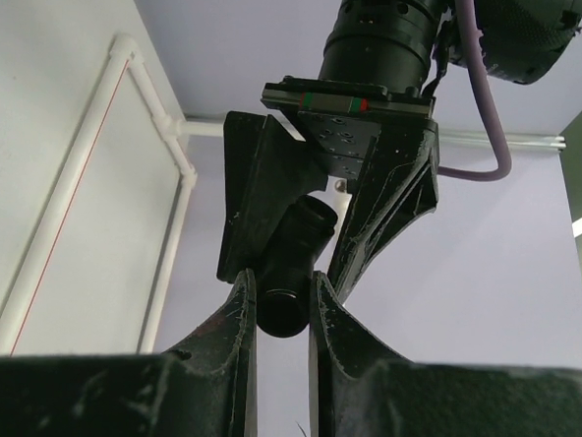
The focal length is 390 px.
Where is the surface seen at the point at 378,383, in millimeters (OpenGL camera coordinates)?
(9, -17, -39)

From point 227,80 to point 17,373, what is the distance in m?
0.939

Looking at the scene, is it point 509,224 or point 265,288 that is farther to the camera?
point 509,224

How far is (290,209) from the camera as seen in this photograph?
0.542ft

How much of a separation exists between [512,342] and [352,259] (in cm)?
81.2

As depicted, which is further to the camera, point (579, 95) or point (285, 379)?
point (579, 95)

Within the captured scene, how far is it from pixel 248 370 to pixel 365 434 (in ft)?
0.089

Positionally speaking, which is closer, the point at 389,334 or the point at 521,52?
the point at 521,52

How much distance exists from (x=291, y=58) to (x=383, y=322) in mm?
591

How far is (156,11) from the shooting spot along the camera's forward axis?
2.475 ft

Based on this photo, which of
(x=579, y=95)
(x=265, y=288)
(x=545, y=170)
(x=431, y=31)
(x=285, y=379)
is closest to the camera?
(x=265, y=288)

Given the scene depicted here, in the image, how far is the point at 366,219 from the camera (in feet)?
0.496

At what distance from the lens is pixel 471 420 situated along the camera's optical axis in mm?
31

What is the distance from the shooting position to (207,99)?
968 mm

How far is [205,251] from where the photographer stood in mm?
901

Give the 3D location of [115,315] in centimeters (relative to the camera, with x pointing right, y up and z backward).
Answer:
(-30.9, -17.1, -67.6)

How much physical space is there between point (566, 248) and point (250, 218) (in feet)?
3.143

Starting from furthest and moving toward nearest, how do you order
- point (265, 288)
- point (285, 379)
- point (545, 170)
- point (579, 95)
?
point (545, 170), point (579, 95), point (285, 379), point (265, 288)

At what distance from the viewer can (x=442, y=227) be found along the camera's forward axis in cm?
88.8

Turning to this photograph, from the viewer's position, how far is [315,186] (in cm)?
24.1

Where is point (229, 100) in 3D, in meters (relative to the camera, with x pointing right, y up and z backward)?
(-0.152, 0.291, -0.963)

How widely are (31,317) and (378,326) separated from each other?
2.002 ft

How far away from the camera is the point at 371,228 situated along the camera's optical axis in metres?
0.152
